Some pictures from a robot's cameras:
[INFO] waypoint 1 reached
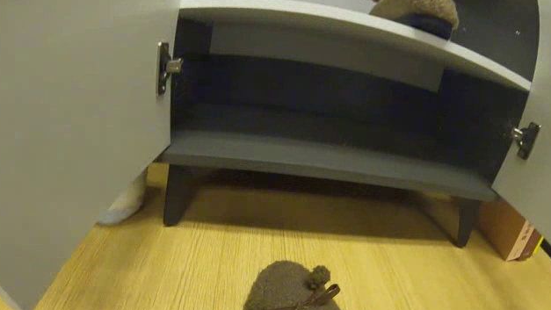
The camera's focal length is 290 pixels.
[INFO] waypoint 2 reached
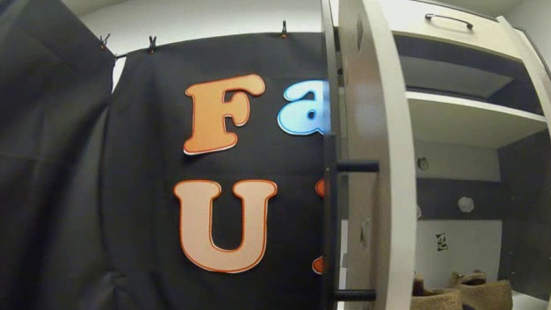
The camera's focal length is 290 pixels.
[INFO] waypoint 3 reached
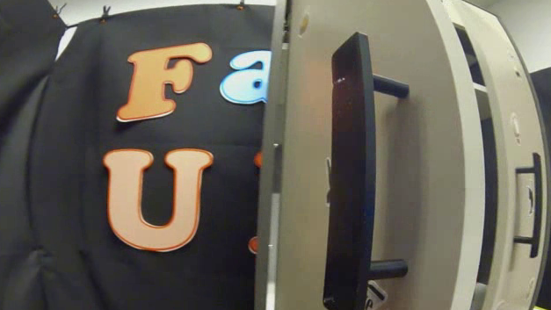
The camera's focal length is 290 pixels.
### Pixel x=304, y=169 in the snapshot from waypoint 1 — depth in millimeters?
Approx. 325 millimeters

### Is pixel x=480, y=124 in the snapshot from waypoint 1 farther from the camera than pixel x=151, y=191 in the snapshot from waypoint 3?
No

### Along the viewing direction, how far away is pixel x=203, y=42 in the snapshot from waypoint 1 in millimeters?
Approx. 471 millimeters

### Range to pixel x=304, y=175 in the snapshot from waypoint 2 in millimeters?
Approx. 819 millimeters

